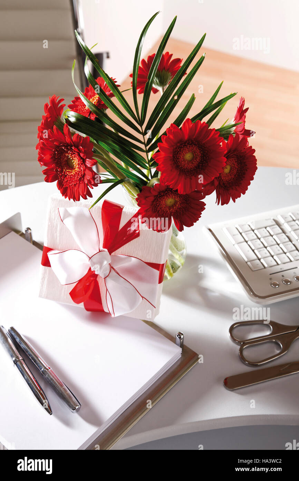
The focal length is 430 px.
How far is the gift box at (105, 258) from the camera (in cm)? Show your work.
Edge pixels: (43, 247), (165, 267)
Physical span across the view ≈ 18.4 cm
Span in pixels = √((165 − 43)² + (267 − 247)²) = 124 px
Depth = focal length × physical span / span in pixels = 430 × 18.4 / 124 = 63.8 cm
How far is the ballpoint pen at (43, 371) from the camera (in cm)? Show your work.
Edge pixels: (8, 329), (79, 409)
Physical span across the view ≈ 14.4 cm
Span in pixels = √((79 − 8)² + (409 − 329)²) = 107 px
Depth = focal length × physical span / span in pixels = 430 × 14.4 / 107 = 57.9 cm
